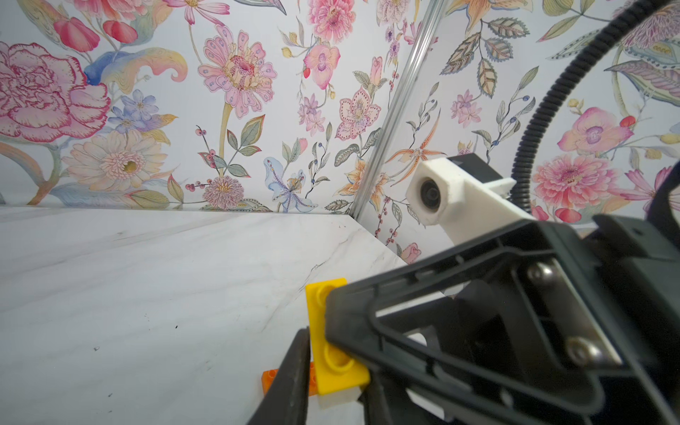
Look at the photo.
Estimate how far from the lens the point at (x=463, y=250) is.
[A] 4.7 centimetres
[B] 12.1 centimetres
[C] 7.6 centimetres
C

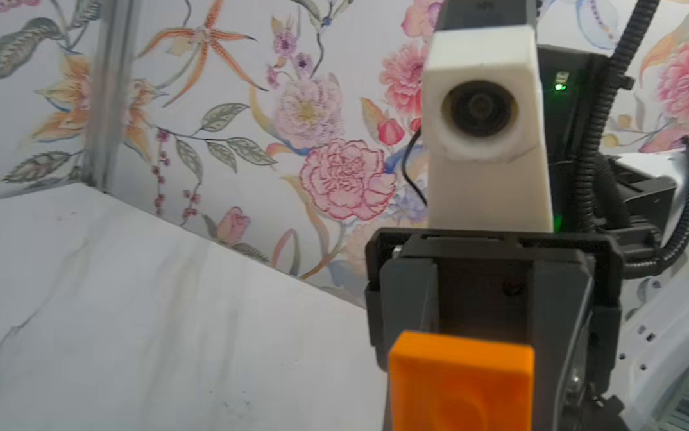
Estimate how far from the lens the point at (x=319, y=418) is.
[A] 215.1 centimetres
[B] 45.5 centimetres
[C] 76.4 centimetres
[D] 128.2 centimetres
B

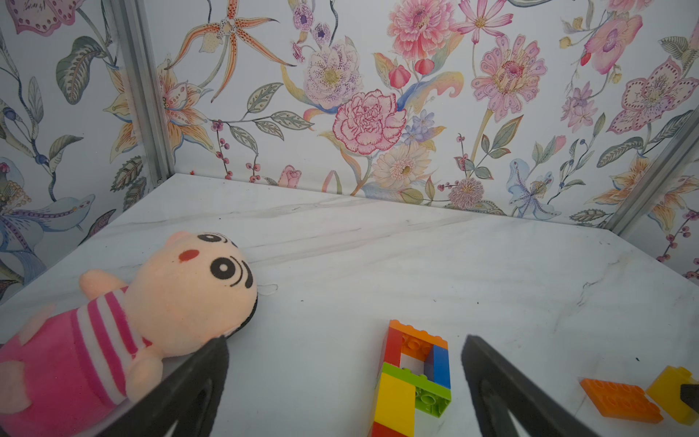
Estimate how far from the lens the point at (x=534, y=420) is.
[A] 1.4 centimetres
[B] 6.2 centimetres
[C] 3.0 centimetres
B

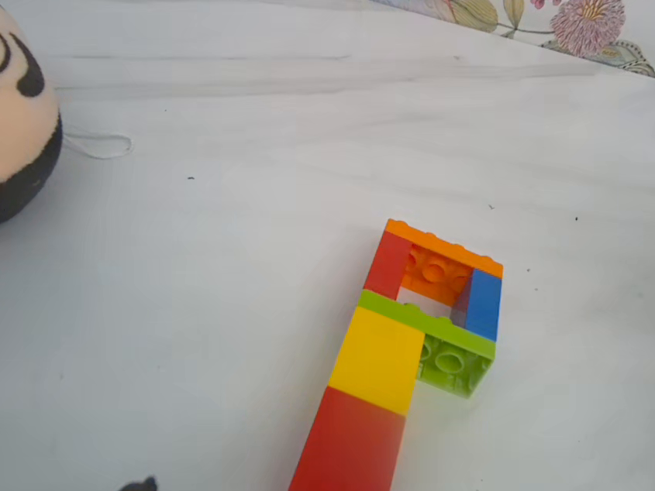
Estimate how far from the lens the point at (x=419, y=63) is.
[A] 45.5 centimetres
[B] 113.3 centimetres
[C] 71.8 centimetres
A

